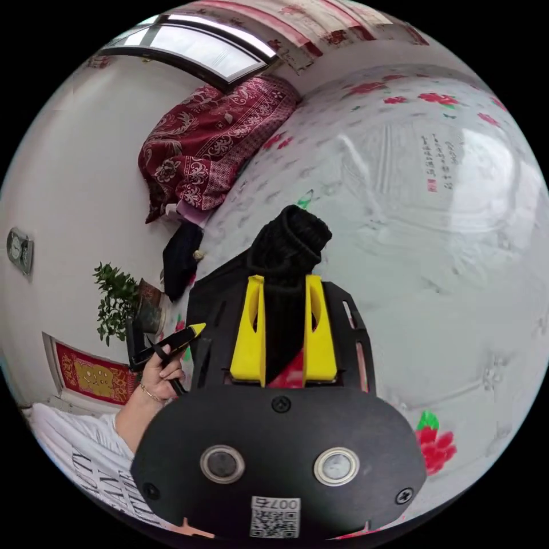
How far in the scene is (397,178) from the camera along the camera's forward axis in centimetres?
18.8

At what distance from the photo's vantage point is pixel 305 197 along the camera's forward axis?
0.326 metres

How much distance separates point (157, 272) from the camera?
107.6 centimetres

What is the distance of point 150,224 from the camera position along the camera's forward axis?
951 millimetres

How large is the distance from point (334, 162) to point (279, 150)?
0.377 metres

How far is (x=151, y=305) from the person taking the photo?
0.789 meters

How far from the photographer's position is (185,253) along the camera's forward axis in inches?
24.66

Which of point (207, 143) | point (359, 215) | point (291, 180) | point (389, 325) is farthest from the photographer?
point (207, 143)

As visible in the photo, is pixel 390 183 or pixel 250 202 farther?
pixel 250 202

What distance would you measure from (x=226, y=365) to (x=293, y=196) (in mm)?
383

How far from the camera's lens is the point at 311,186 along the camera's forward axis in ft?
1.060

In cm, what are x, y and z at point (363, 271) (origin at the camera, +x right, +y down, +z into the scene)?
(11.4, -1.3, 19.3)

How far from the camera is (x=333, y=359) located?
63mm

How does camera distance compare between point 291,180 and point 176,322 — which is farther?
point 176,322

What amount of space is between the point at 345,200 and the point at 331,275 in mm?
142

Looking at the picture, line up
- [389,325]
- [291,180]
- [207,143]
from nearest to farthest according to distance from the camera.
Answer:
1. [389,325]
2. [291,180]
3. [207,143]

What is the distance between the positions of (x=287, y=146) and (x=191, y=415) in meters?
0.748

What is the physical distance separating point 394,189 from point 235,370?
30.0cm

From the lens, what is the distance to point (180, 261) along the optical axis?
0.622m

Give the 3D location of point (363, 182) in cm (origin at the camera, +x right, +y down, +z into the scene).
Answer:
(15.6, -17.5, 23.2)

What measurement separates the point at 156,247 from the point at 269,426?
1.384m

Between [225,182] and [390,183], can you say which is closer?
[390,183]

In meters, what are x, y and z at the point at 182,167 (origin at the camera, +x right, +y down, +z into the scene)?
(-0.475, -0.573, 0.617)
